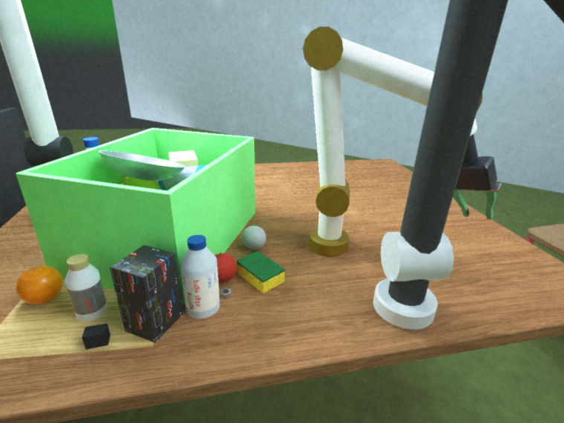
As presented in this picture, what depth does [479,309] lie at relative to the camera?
0.625m

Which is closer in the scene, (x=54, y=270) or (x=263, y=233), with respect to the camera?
(x=54, y=270)

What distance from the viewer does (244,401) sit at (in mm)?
1147

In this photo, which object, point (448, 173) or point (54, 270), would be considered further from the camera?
point (54, 270)

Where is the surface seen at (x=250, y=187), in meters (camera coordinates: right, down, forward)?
(-0.083, -0.064, 0.899)

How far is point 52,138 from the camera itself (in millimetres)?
844

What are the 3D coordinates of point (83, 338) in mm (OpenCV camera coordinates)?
(-301, 192, 513)

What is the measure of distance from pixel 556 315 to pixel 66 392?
81.8cm

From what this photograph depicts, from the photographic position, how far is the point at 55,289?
1.979 feet

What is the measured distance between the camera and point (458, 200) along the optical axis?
0.710 metres

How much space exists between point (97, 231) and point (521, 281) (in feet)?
2.787

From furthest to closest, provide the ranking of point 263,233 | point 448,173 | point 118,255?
1. point 263,233
2. point 118,255
3. point 448,173

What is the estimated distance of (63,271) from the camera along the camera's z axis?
66.6cm

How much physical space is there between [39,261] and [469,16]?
2.905 feet

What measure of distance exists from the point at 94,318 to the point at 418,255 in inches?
21.72

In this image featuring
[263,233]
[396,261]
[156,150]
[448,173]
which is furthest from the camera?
[156,150]

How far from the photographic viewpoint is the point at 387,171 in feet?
4.386

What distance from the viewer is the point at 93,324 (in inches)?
22.46

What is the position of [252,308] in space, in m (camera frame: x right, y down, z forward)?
(-0.054, 0.177, 0.614)

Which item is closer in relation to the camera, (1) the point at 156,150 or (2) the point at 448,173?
(2) the point at 448,173

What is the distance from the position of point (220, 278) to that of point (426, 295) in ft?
1.261

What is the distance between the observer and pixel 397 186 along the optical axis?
46.89 inches

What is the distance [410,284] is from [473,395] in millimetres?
941
